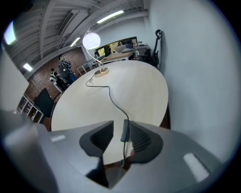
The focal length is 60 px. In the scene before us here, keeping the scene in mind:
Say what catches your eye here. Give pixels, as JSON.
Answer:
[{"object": "black cord", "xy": [109, 94]}]

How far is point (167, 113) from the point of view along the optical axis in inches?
29.14

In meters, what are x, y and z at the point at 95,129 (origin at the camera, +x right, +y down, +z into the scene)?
(-0.033, 0.044, 0.062)

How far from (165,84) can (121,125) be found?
0.26m

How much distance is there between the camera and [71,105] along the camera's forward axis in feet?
1.01

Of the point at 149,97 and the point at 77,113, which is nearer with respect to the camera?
the point at 149,97

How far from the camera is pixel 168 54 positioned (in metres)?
0.68

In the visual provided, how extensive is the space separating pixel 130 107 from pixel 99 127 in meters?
0.15

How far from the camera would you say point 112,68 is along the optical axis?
55.0 cm

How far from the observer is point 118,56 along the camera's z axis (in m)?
0.97

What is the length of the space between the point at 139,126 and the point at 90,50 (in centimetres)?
587.7

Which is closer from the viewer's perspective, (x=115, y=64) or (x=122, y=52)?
(x=115, y=64)

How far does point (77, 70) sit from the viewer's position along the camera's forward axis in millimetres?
3936

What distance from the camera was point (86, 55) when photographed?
13.416ft

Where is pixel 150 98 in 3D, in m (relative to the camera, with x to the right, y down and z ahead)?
(0.109, 0.014, 0.205)

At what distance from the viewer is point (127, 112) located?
7.47 inches

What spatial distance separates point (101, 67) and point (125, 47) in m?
1.30
